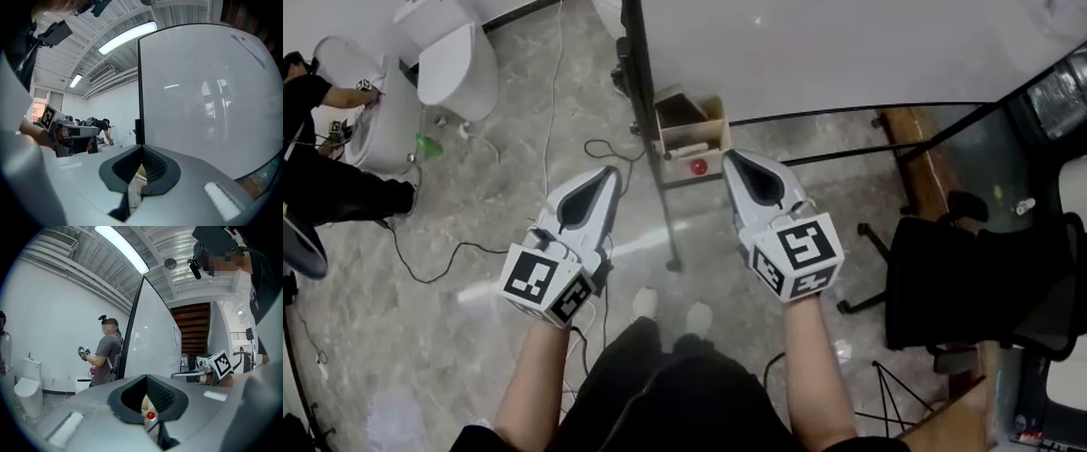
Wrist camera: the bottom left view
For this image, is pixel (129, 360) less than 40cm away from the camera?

Yes.

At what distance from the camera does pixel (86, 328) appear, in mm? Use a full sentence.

In camera coordinates, pixel (86, 328) has a depth of 1273mm.

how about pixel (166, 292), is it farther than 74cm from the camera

Yes.

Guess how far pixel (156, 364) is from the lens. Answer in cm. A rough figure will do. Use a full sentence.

Pixel (156, 364) has a depth from the camera of 43cm.

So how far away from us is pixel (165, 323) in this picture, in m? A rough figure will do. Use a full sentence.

The camera is separated from pixel (165, 323) by 0.58m.

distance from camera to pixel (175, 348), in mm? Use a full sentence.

Pixel (175, 348) lies at roughly 797mm from the camera.

